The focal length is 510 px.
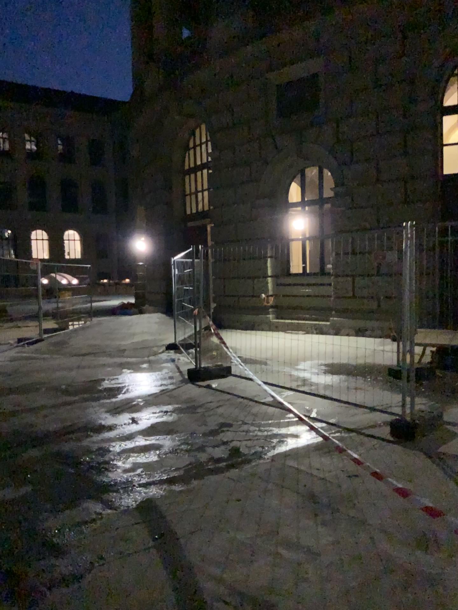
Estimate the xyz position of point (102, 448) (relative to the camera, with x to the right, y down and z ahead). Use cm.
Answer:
(-107, 128, 434)

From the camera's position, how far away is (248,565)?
2.57 meters

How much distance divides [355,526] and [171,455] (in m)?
1.73

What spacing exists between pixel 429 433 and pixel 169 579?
2.93 metres

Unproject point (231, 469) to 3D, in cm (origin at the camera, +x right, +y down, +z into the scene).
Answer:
(3, 131, 387)

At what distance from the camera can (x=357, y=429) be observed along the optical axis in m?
4.75

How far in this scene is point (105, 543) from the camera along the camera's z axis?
2791mm

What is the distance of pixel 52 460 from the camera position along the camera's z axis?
408 centimetres

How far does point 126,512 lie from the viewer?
316 centimetres

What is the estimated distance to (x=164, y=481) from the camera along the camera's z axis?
3.64 meters

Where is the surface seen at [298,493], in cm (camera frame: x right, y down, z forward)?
(47, 132, 343)

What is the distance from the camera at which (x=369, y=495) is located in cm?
338

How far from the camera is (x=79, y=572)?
2525 millimetres

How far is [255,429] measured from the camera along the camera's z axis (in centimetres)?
486
